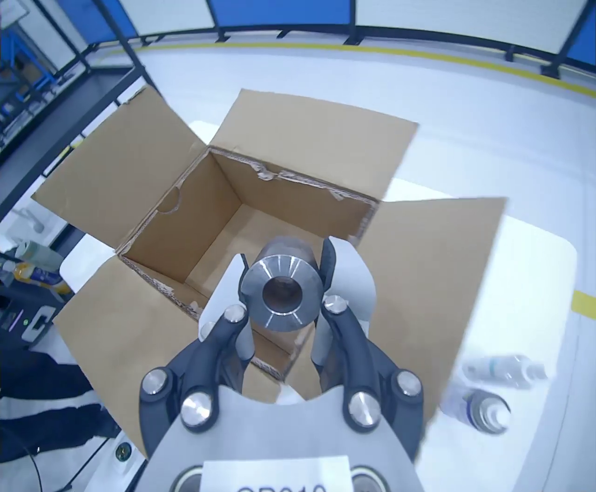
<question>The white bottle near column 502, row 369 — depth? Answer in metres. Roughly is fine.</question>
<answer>0.24 metres</answer>
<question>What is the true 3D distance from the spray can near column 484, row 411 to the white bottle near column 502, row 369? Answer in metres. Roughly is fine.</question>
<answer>0.06 metres</answer>
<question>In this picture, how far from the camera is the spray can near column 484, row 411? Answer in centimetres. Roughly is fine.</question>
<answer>22 centimetres</answer>
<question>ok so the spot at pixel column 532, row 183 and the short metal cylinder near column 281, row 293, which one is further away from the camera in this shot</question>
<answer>the spot at pixel column 532, row 183</answer>
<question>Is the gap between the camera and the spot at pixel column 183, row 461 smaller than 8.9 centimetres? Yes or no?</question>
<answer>yes</answer>
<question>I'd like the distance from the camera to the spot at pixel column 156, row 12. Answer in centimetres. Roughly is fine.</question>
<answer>247 centimetres</answer>
